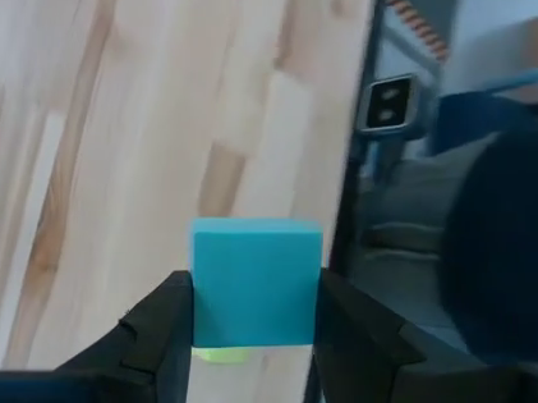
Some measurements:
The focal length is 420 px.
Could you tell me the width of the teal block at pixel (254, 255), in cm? 2.9
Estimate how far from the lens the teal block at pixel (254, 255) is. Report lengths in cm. 9.5
